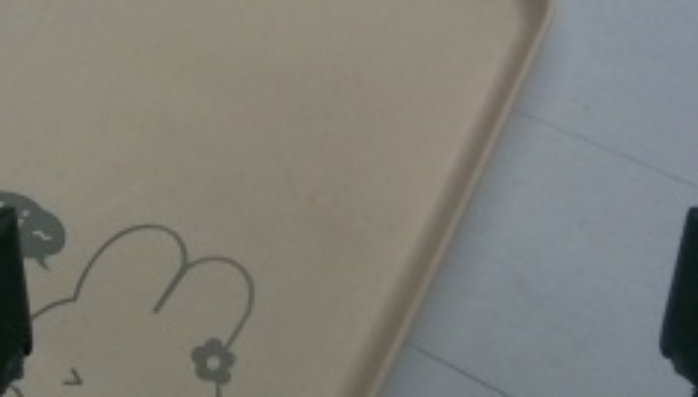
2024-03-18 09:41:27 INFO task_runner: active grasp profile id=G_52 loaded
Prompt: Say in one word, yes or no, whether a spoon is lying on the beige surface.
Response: No

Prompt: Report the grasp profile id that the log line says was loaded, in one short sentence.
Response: The loaded grasp profile id is G_52.

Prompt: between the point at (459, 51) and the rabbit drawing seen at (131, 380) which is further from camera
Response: point at (459, 51)

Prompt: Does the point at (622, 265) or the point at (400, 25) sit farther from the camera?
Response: point at (400, 25)

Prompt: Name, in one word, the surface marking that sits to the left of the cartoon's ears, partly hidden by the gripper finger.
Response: Bubble

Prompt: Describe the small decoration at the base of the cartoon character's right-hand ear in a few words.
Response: Dark grey five-petal flower

